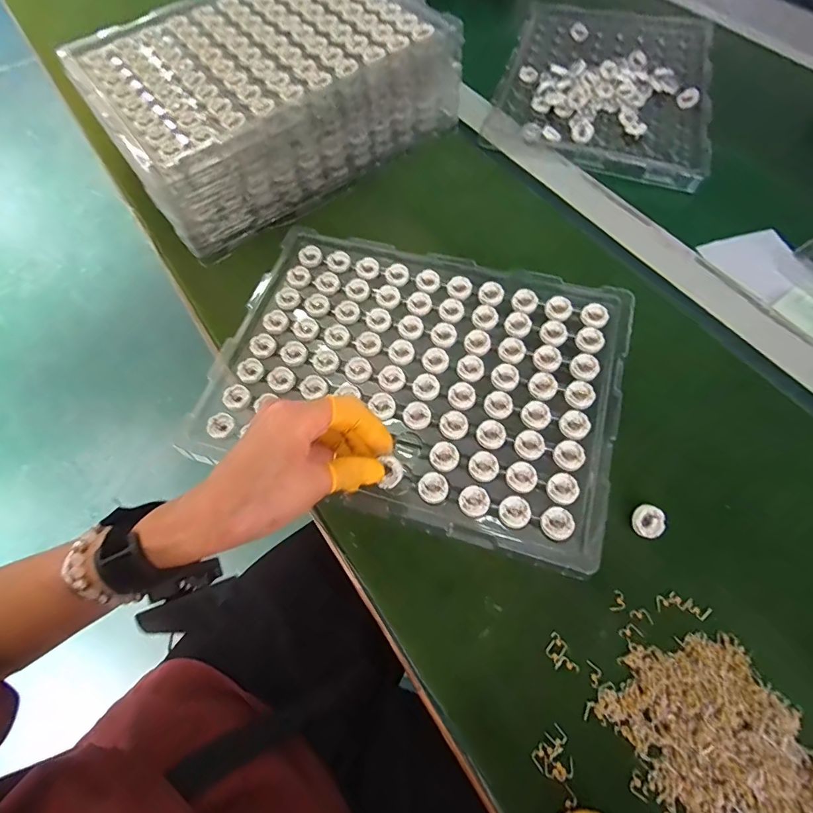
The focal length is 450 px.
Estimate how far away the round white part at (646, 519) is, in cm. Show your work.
Edge pixels: (630, 522), (666, 522)
Real size ≈ 2.7 cm
Apparent size = 666 - 630 = 36 px
Distance from the camera = focal length × real size / apparent size = 450 × 2.7 / 36 = 33.8 cm
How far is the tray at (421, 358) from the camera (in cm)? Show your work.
Edge pixels: (213, 363), (610, 485)
Real size ≈ 36.6 cm
Apparent size = √((610 - 213)² + (485 - 363)²) = 415 px
Distance from the camera = focal length × real size / apparent size = 450 × 36.6 / 415 = 39.7 cm
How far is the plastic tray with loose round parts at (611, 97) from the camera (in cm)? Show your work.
Edge pixels: (491, 102), (711, 149)
Real size ≈ 29.2 cm
Apparent size = √((711 - 491)² + (149 - 102)²) = 225 px
Distance from the camera = focal length × real size / apparent size = 450 × 29.2 / 225 = 58.4 cm
